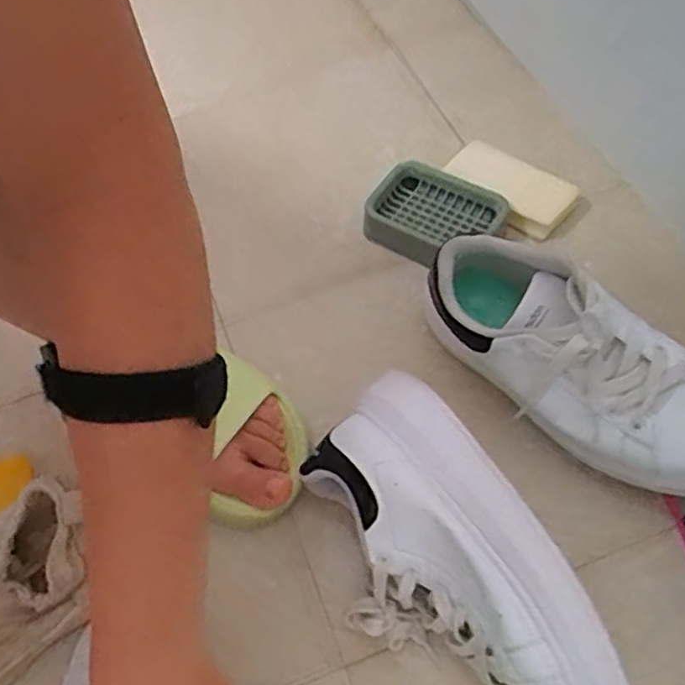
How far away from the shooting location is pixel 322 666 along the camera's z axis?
0.44 metres

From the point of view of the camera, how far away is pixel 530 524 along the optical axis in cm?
38.1

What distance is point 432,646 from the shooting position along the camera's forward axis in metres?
0.44

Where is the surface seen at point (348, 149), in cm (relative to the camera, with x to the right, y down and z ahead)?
(0.6, -20.4, 69.6)

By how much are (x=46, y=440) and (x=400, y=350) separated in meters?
0.32

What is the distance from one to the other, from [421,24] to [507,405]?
1.581 feet

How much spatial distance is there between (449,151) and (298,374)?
0.32 metres

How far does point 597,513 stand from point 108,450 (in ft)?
1.21

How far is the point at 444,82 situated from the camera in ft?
2.34

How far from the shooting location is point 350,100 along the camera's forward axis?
0.75m

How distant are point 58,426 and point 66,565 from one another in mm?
179

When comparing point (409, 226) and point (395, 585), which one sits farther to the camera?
point (409, 226)

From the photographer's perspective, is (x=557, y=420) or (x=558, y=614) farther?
(x=557, y=420)

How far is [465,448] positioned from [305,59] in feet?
1.86

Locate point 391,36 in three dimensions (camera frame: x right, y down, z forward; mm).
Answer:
(56, -354, 765)

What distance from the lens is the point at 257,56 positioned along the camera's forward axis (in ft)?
2.68

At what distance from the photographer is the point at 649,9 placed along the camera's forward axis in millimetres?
306

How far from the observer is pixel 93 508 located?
0.916ft

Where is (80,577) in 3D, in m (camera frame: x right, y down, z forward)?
(-0.174, 0.156, 0.423)

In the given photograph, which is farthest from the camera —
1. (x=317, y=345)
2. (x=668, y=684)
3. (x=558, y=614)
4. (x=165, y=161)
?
(x=317, y=345)

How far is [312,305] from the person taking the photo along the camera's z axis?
1.979ft

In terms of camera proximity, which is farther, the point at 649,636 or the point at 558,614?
the point at 649,636

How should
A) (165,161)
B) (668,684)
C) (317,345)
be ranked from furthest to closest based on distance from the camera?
(317,345) > (668,684) > (165,161)
